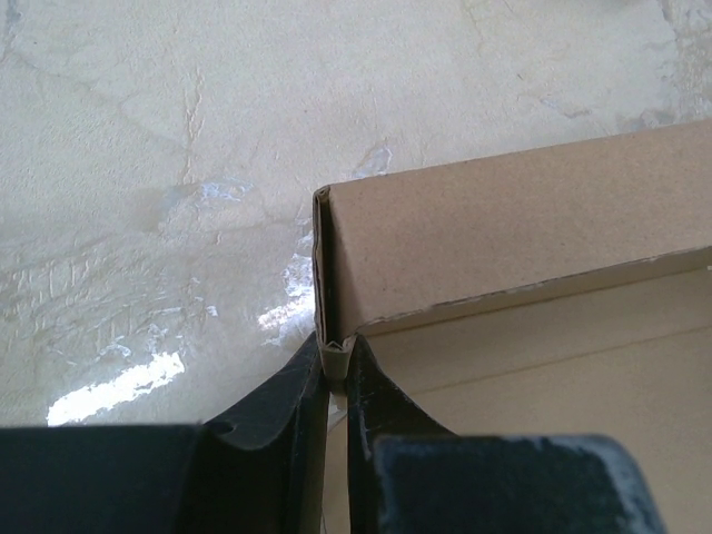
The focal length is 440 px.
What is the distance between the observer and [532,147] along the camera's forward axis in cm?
24.4

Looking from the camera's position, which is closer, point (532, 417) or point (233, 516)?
point (233, 516)

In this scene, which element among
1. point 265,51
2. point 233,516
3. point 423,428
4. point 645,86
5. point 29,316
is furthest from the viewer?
point 645,86

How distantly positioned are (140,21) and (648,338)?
29.9cm

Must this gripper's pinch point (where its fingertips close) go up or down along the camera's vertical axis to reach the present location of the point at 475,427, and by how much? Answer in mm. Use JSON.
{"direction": "down", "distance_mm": 46}

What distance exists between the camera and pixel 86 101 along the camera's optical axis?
0.205 meters

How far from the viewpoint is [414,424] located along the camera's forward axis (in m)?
0.075

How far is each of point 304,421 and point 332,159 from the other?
165 millimetres

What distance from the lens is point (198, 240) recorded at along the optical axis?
0.658ft

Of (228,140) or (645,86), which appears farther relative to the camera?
(645,86)

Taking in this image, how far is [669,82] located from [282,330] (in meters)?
0.284

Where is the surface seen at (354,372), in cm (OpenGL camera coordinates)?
(-0.2, -2.5, -10.7)

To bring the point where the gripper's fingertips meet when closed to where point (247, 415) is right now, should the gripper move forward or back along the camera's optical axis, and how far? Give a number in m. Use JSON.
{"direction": "back", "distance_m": 0.069}

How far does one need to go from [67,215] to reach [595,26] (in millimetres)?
319

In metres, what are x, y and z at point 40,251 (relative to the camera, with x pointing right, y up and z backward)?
(-0.141, 0.008, -0.188)

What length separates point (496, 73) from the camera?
0.821 feet

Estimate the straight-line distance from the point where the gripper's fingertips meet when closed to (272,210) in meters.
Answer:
0.089

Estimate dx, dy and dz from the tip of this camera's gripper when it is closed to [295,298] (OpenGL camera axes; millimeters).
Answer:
(-24, 11, -55)

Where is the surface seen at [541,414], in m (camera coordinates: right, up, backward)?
(0.082, -0.066, -0.198)

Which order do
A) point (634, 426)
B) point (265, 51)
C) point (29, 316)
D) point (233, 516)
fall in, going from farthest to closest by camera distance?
point (265, 51)
point (634, 426)
point (29, 316)
point (233, 516)

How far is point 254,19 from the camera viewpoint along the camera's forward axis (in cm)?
23.0

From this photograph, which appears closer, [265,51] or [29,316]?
[29,316]

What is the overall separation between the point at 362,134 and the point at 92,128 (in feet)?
0.425

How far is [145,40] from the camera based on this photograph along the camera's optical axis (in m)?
0.216

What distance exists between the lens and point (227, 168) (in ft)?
0.690

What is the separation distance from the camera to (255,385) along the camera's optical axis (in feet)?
0.631

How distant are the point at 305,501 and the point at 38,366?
17.1cm
